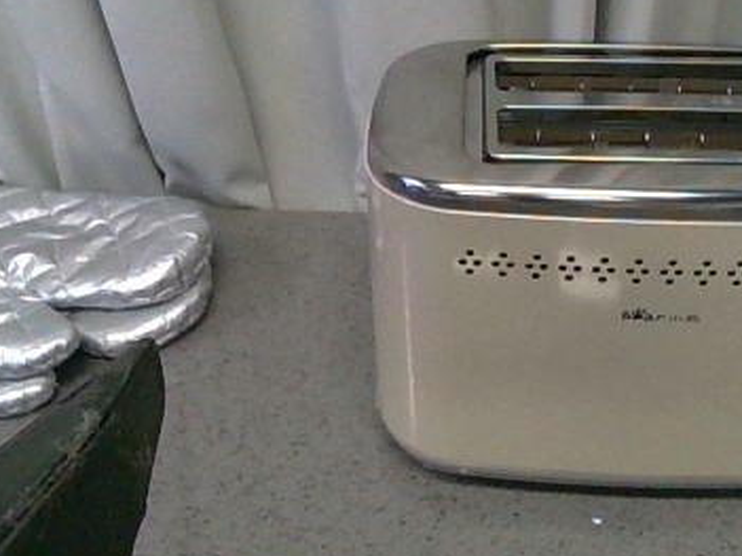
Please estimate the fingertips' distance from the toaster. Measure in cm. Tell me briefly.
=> Around 23.9 centimetres, I'd say.
